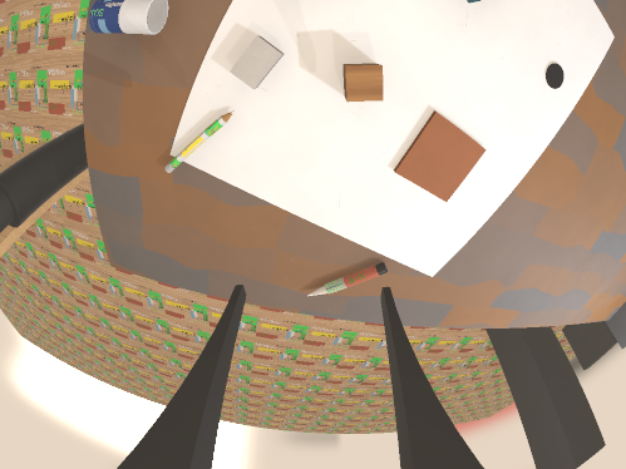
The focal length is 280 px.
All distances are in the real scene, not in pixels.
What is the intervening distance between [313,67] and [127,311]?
2280 mm

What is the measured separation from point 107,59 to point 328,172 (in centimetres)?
23.6

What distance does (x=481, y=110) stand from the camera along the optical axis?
0.646 ft

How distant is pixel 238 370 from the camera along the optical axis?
2217 mm

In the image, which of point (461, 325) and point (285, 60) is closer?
point (285, 60)

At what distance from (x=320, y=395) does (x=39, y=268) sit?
2882 millimetres

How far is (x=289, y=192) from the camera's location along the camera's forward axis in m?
0.253

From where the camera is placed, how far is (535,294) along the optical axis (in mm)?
351

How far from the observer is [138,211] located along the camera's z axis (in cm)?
27.2

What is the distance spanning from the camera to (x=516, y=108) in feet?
0.626

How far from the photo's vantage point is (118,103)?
0.200 meters

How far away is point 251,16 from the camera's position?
6.38 inches

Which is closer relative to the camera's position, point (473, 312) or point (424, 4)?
point (424, 4)

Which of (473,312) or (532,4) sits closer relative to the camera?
(532,4)

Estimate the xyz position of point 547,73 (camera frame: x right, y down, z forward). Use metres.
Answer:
(0.213, -0.144, 0.163)

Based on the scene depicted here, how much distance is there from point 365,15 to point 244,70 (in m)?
0.099

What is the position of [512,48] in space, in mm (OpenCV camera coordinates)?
(167, -155, 158)
